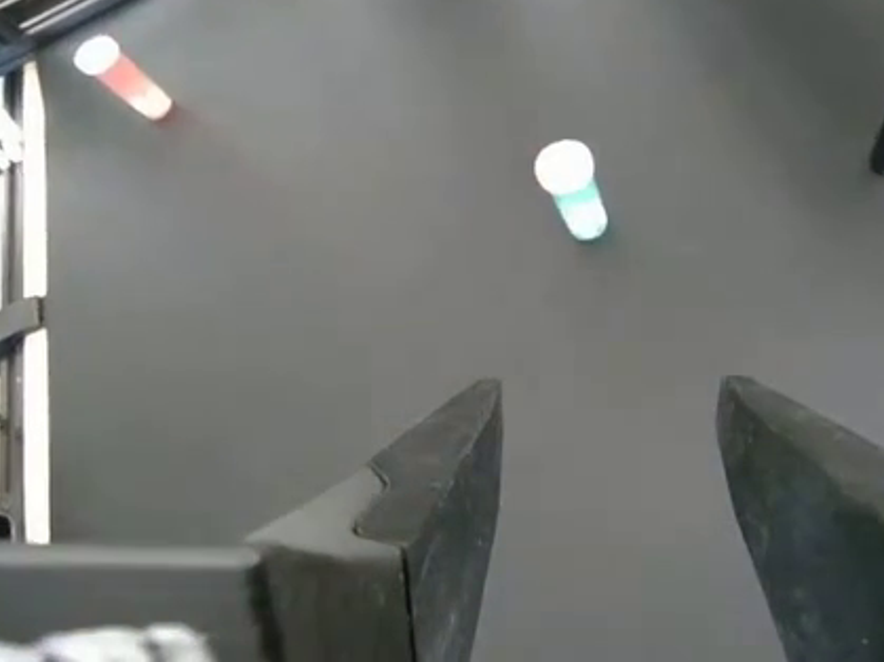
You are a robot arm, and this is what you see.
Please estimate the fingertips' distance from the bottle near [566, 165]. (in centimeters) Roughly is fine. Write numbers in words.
twenty-three centimetres
